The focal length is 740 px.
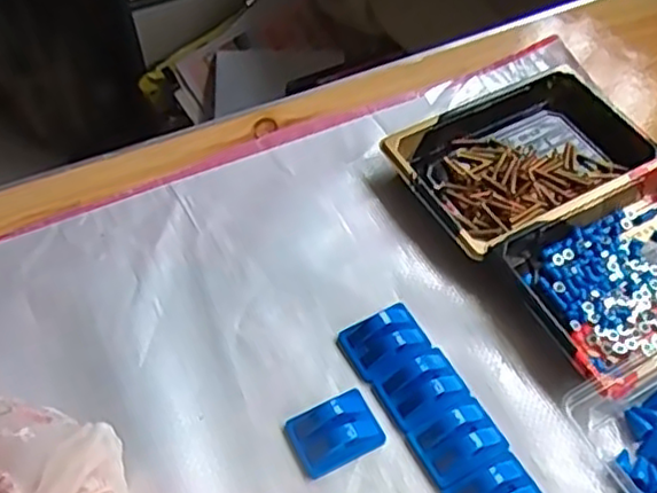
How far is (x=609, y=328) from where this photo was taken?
42.3cm

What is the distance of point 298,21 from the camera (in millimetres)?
1225

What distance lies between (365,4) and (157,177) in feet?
2.751

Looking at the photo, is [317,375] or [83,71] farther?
[83,71]

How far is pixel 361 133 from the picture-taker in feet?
1.718

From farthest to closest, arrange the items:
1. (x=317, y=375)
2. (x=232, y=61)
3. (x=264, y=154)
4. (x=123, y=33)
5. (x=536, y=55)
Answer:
(x=123, y=33) → (x=232, y=61) → (x=536, y=55) → (x=264, y=154) → (x=317, y=375)

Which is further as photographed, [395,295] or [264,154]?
[264,154]

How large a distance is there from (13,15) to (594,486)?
1439mm

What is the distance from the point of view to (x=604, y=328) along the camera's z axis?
1.389 feet

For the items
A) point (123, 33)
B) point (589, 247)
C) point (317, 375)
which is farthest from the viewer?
point (123, 33)

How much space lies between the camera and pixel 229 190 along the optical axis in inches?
19.28

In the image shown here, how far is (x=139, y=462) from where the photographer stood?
38.1 centimetres

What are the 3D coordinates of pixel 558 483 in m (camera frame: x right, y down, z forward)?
(0.117, 0.120, 0.372)

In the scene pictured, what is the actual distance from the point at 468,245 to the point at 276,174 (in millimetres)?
139

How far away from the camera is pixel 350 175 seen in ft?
1.637

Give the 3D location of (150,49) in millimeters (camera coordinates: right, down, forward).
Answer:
(-315, -348, 1310)

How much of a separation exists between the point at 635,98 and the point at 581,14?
10.5 centimetres

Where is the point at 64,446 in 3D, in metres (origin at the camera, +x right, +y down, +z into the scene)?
(-0.113, 0.086, 0.320)

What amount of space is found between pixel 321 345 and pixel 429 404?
7.1cm

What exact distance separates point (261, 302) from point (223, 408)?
7.0 centimetres

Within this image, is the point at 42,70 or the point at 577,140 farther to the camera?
the point at 42,70

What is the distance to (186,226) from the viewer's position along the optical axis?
475 mm

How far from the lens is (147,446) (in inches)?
15.22
